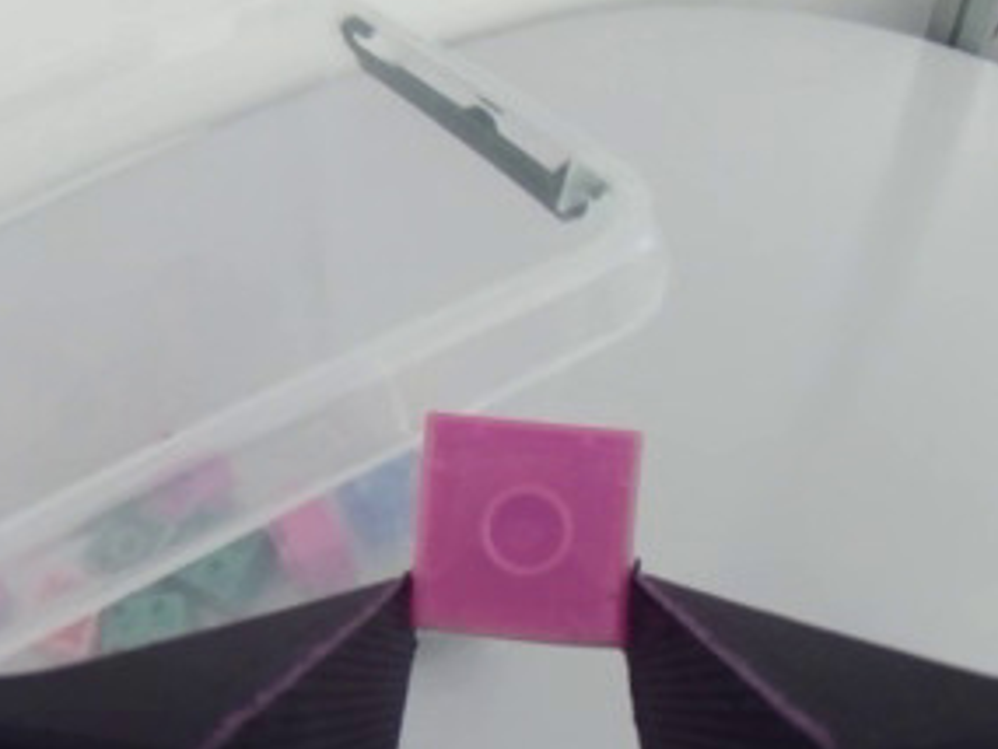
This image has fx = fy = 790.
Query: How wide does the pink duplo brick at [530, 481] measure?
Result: approx. 2.8 centimeters
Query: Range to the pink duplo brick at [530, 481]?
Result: approx. 10.3 centimeters
